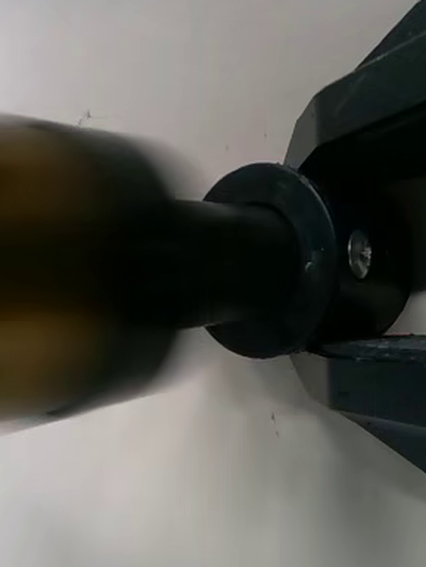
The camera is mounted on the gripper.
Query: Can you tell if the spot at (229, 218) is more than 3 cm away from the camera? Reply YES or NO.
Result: YES
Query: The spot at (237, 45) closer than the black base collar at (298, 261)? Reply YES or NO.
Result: NO
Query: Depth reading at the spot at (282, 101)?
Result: Maybe 11.2 cm.
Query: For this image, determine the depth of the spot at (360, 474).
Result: I'd say 10.1 cm.
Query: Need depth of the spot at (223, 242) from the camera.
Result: Roughly 6.8 cm.
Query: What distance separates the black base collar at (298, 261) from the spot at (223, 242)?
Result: It comes to 1.4 cm.
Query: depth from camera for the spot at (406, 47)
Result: Approximately 6.5 cm.
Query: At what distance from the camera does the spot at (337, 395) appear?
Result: The depth is 7.5 cm.
